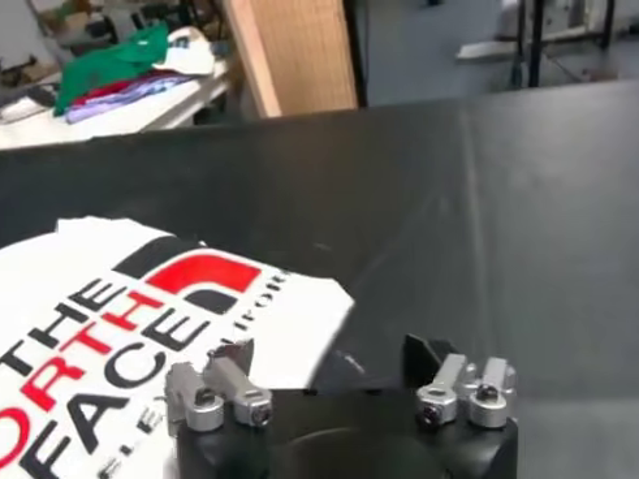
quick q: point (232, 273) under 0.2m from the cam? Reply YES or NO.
NO
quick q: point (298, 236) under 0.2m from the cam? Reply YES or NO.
NO
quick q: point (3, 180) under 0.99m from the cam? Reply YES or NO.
YES
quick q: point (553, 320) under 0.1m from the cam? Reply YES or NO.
NO
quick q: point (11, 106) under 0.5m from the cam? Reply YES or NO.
NO
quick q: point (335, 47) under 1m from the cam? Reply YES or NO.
NO
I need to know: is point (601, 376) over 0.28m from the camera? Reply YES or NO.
NO
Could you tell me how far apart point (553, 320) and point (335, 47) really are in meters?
It comes to 1.775m.
